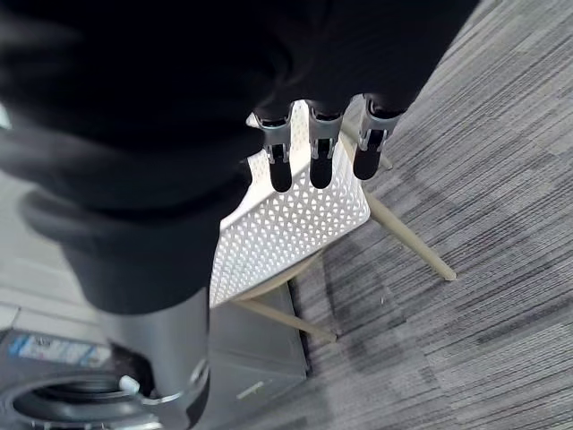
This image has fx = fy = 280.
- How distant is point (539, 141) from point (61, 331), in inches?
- 36.2 inches
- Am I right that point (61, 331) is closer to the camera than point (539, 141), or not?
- yes
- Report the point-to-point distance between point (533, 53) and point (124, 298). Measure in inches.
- 38.7 inches
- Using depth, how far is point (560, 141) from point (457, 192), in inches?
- 7.6 inches
